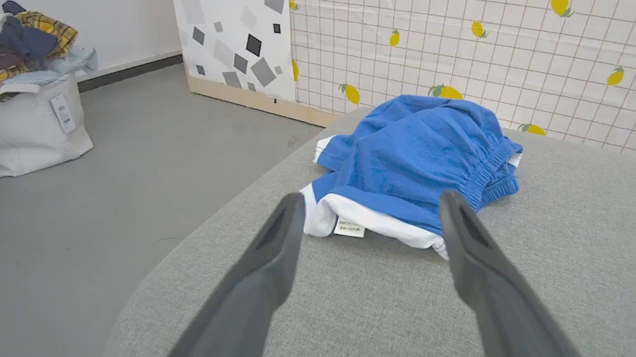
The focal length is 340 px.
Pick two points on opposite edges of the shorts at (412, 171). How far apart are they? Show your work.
Physical span ≈ 21.7 cm
Endpoints: (313, 154), (517, 190)
Apparent span = sqrt((517 - 313)^2 + (190 - 154)^2) = 207 px
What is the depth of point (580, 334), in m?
0.232
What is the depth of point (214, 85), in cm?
140.2
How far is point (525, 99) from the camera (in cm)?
93.7
